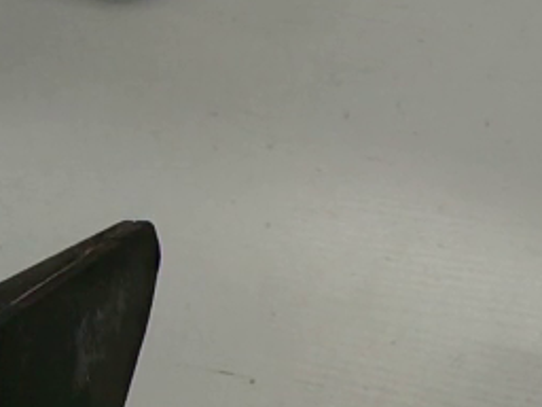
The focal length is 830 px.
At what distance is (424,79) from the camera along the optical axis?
0.486 meters

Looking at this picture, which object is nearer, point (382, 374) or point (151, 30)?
point (382, 374)

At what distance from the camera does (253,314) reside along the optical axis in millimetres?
437

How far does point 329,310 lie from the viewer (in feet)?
1.425

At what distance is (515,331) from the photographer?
0.420 metres

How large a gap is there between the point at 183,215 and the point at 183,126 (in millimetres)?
55

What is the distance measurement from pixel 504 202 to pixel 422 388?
4.45 inches

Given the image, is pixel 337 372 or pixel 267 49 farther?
pixel 267 49

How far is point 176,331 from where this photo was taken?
1.436 ft

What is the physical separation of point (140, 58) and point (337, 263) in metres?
0.176

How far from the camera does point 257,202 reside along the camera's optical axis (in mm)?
463

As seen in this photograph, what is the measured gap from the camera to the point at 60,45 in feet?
1.697

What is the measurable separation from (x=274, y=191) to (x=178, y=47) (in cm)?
11.3

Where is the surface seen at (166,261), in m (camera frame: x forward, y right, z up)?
(0.454, -0.054, -0.030)

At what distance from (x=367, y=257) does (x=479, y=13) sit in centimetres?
17.7

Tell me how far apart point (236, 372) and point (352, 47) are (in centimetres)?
20.3

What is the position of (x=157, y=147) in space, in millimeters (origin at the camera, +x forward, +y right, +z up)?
(483, -62, 32)

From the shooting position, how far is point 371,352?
42.3 cm

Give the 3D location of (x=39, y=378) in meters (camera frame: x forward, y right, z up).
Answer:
(0.111, -0.029, -0.022)

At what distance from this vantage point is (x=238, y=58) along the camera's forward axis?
0.504 metres
